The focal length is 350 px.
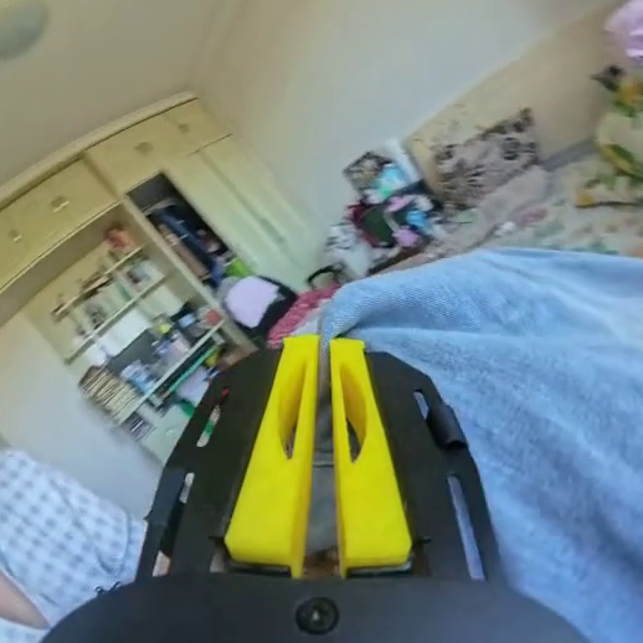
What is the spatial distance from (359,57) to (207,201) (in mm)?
1773

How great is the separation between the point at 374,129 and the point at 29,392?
3620 mm

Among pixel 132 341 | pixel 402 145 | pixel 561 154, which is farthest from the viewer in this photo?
pixel 132 341

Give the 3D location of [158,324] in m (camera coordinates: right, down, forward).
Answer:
(-1.493, 0.013, 2.991)

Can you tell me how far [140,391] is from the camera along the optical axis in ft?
8.380

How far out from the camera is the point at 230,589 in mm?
44

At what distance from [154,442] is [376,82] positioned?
125.81 inches

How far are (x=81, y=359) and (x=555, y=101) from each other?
3930 millimetres

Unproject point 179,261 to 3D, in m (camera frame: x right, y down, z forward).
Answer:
(-1.208, -0.524, 2.816)

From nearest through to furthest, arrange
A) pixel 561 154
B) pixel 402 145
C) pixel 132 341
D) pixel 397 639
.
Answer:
pixel 397 639
pixel 561 154
pixel 402 145
pixel 132 341

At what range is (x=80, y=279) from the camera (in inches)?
111.07

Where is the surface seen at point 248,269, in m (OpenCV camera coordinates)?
(-0.648, -0.464, 3.066)

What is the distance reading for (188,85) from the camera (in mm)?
3076

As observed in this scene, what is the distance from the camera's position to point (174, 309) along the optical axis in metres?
3.173

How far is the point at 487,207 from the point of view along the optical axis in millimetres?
1649

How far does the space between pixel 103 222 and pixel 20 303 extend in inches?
41.97

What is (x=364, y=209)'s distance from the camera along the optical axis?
254.1 centimetres

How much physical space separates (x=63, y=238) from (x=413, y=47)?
299.5 cm

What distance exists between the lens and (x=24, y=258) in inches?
87.14

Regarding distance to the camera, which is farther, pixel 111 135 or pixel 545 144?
pixel 111 135

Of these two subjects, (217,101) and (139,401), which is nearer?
(139,401)

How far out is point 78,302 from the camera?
274.9cm
